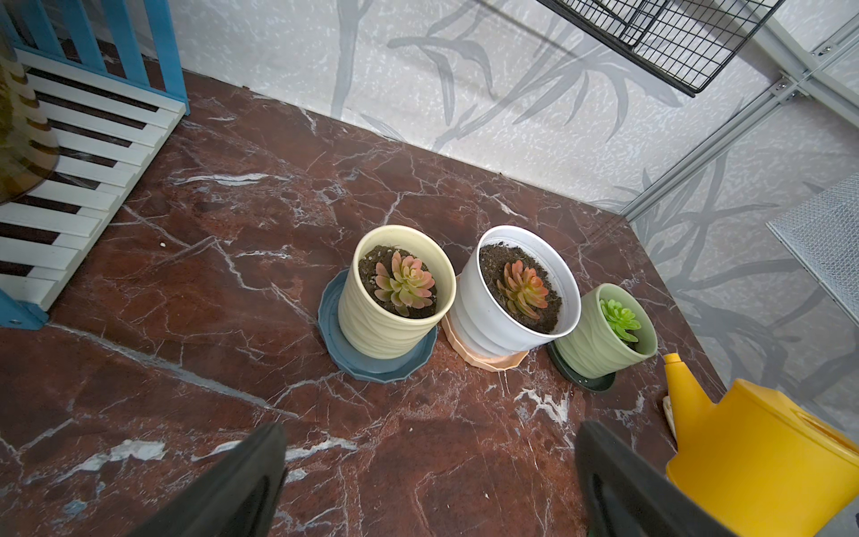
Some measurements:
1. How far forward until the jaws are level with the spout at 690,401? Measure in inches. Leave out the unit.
6.6
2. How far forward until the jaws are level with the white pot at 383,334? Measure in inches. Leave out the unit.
6.1
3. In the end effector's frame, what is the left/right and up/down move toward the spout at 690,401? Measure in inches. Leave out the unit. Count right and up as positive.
11.3, -7.2
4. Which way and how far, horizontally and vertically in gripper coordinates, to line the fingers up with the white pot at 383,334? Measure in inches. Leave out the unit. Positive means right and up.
-1.6, -3.4
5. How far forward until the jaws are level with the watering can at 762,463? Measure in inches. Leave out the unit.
3.8
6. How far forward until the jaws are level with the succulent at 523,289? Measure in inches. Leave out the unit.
8.9
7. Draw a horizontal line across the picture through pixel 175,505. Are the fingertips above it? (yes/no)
yes
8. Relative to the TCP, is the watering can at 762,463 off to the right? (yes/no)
yes
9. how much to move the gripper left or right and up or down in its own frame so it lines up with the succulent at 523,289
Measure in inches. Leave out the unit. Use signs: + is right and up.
4.2, -3.3
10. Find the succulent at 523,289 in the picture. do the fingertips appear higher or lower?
lower
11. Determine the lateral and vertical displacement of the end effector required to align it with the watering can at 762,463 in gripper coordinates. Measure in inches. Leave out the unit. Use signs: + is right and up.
11.4, -6.7
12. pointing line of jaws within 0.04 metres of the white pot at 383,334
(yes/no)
no
